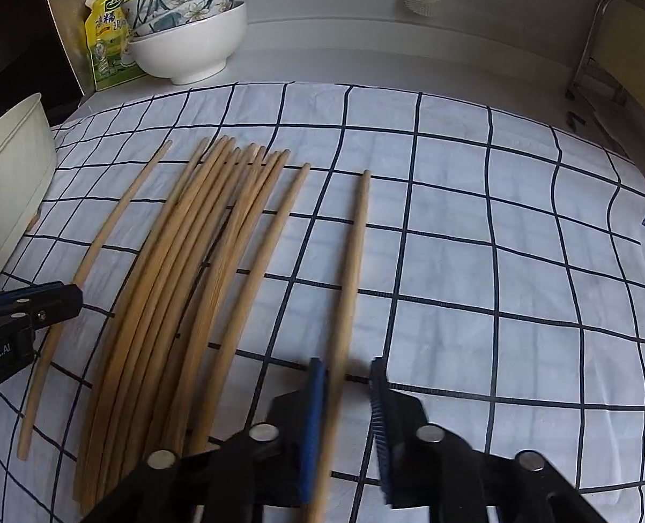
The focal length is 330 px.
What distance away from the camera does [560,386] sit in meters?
0.109

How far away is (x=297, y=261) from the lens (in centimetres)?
15.8

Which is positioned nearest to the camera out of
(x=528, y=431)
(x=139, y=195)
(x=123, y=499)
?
(x=123, y=499)

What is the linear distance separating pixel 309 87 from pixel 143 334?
188 mm

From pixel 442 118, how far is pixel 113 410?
240 millimetres

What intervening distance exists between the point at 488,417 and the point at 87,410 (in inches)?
7.14

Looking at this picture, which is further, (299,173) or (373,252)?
(299,173)

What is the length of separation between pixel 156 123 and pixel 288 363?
23.8cm

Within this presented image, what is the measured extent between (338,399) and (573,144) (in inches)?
8.42

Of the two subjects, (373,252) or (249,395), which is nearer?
(249,395)

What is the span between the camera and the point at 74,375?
0.422 feet

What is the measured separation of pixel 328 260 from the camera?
0.514 feet

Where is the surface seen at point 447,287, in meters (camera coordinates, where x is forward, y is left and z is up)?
(0.143, -0.057, -0.011)

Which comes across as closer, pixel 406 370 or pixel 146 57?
pixel 406 370

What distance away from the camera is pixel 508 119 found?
177mm

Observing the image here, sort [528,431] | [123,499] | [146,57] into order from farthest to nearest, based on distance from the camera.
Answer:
1. [146,57]
2. [528,431]
3. [123,499]

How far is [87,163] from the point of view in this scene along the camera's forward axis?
23.9 centimetres

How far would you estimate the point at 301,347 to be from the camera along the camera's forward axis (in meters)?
0.133

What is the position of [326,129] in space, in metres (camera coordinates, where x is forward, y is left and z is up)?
(0.210, -0.001, 0.089)

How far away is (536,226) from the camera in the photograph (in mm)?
161

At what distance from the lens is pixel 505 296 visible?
0.137 metres

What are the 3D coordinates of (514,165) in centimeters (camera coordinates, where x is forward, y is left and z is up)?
(17.7, -11.9, 6.4)

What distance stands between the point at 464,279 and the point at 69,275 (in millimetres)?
230
